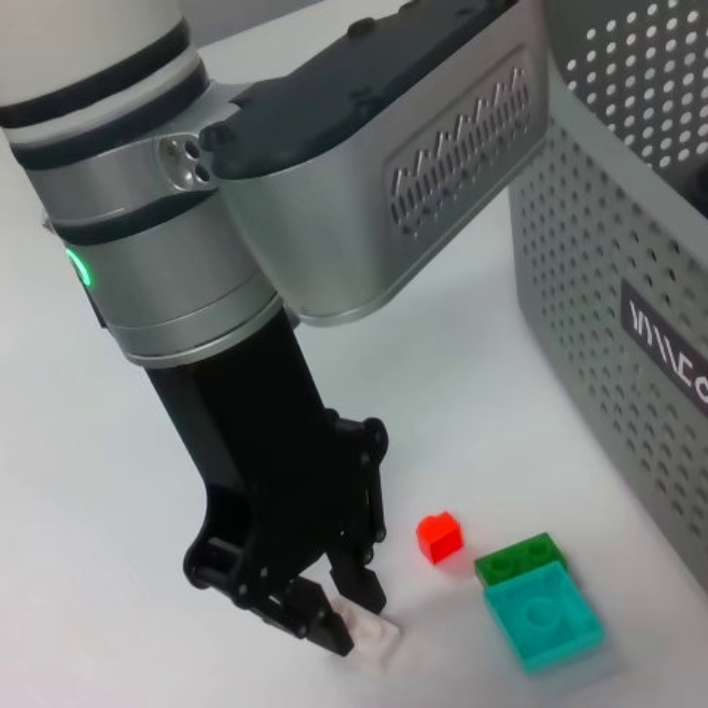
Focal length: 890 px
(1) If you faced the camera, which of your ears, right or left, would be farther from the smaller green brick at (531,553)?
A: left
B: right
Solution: B
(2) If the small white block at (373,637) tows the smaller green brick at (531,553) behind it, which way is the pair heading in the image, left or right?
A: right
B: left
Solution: B
